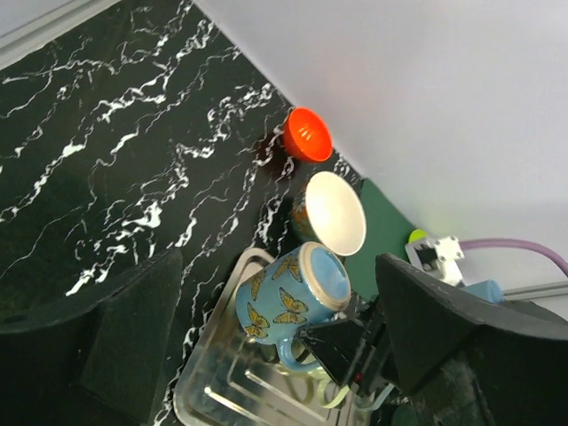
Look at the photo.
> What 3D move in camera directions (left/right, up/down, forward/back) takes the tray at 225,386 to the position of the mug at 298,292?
9.2 cm right, 14.6 cm up, 9.8 cm back
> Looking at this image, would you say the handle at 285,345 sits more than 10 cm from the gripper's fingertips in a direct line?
yep
